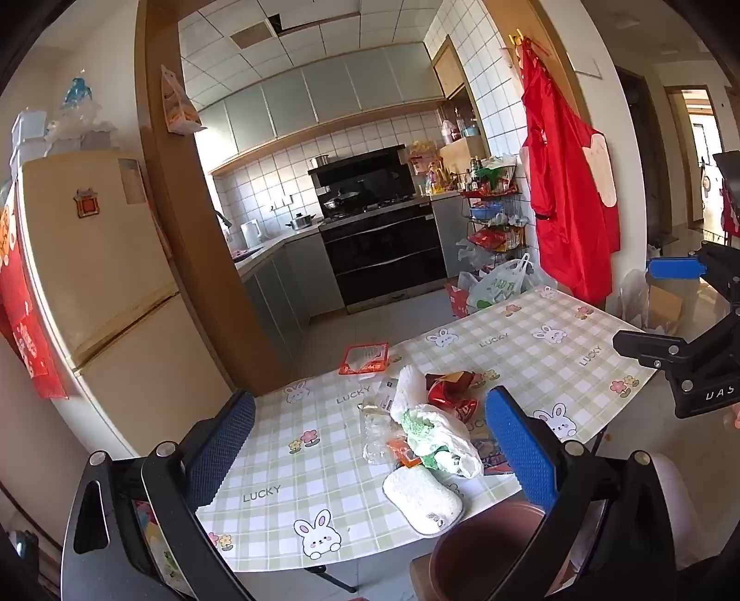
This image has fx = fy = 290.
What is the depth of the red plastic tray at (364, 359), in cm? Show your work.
Actual size ~ 13.1 cm
Opposite edges: (342, 361), (388, 357)
Size in the image = sqrt((388 - 342)**2 + (361 - 357)**2) = 46 px
Distance = focal length * actual size / size in the image = 290 * 13.1 / 46 = 82.6 cm
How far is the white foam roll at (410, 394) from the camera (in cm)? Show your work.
Actual size ~ 6.3 cm
Opposite edges: (395, 391), (427, 399)
Size in the image = sqrt((427 - 395)**2 + (399 - 391)**2) = 33 px
Distance = focal length * actual size / size in the image = 290 * 6.3 / 33 = 55.4 cm
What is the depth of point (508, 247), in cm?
166.2
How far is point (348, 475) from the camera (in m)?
0.486
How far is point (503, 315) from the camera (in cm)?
84.4
